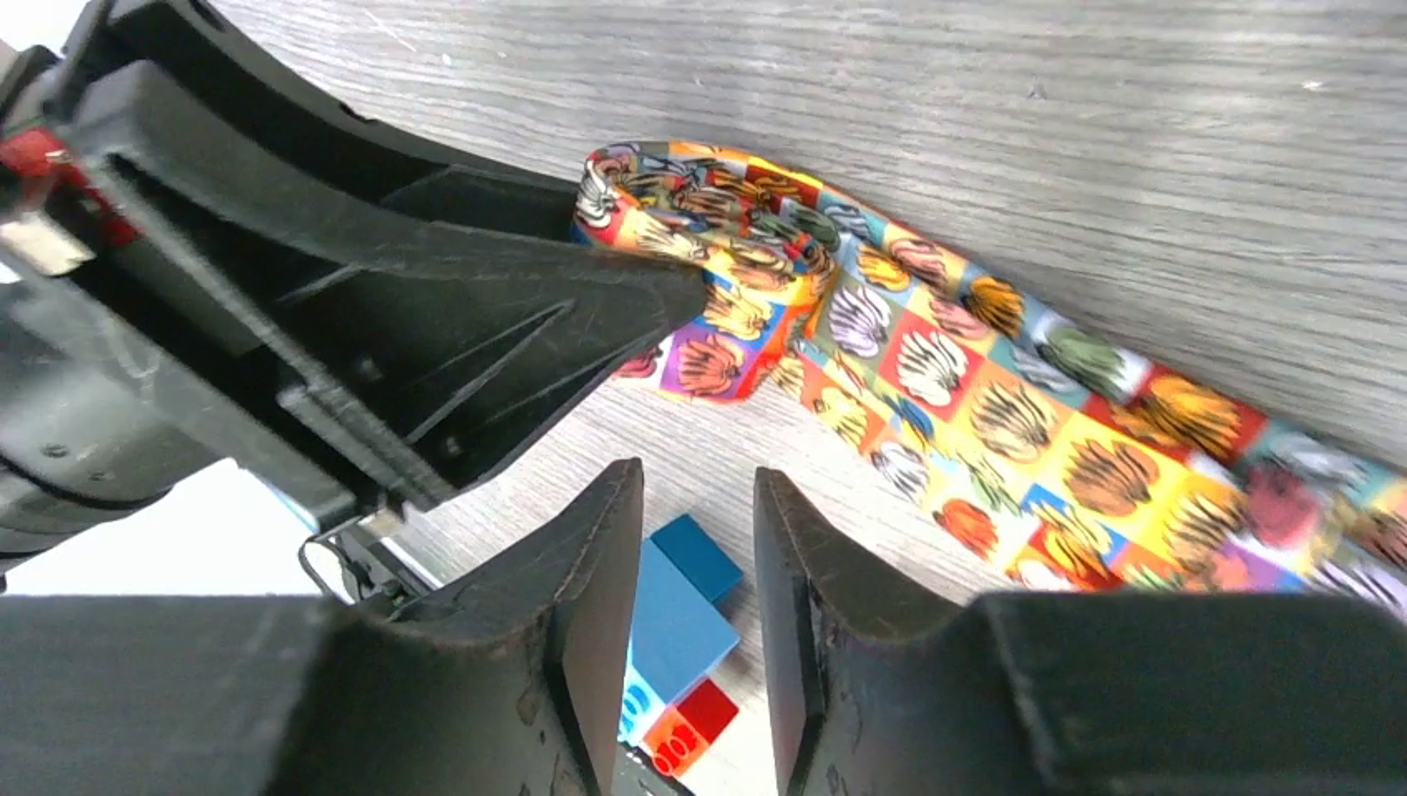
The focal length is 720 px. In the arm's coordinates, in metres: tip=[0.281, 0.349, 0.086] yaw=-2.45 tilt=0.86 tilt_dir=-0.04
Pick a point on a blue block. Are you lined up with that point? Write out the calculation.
Blue block: at (705, 564)
Going straight down, the gripper lands at: (853, 401)
Offset right in the image ≈ -0.054 m
Offset up in the image ≈ -0.075 m
Image right, in the arm's axes = (cos(yaw), sin(yaw)) = (cos(-2.45), sin(-2.45)) = (-0.770, -0.638)
Image up, in the arm's axes = (-sin(yaw), cos(yaw)) = (0.638, -0.770)
Move = offset right × image right + offset up × image up = -0.054 × (-0.770, -0.638) + (-0.075) × (0.638, -0.770) = (-0.006, 0.092) m
Goal = tip + move = (0.281, 0.349) + (-0.006, 0.092) = (0.275, 0.441) m
Distance to move = √((-0.006)² + 0.092²) = 0.092 m
Lined up (within 0.02 m)? 0.092 ≥ 0.02, so no
